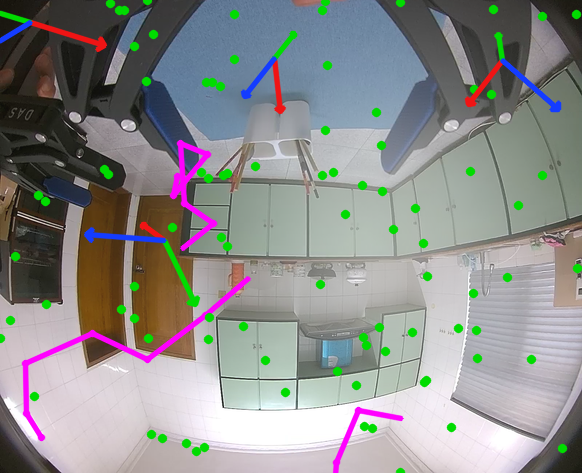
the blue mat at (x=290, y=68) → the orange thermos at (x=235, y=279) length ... 1.84 metres
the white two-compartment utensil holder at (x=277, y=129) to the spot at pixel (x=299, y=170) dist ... 1.52 metres
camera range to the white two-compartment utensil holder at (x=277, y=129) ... 0.44 metres
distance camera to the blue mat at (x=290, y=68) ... 0.35 metres
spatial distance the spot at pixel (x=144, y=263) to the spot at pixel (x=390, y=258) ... 2.84 metres
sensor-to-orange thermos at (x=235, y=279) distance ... 1.96 metres
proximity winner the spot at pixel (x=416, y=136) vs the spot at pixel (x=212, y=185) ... the spot at pixel (x=416, y=136)
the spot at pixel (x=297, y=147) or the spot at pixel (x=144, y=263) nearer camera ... the spot at pixel (x=297, y=147)
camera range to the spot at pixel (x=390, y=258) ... 2.10 metres
